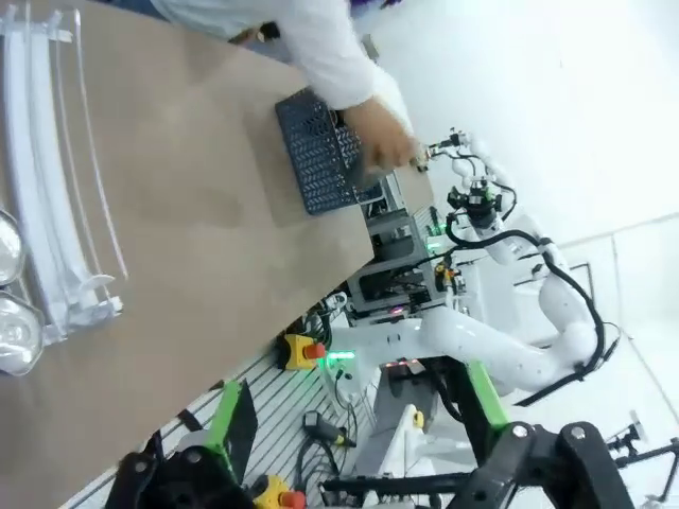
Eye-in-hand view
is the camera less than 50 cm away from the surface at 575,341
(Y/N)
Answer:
N
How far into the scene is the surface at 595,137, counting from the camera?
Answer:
299 cm
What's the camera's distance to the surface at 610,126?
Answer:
290 cm
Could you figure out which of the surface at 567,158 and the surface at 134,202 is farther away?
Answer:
the surface at 567,158
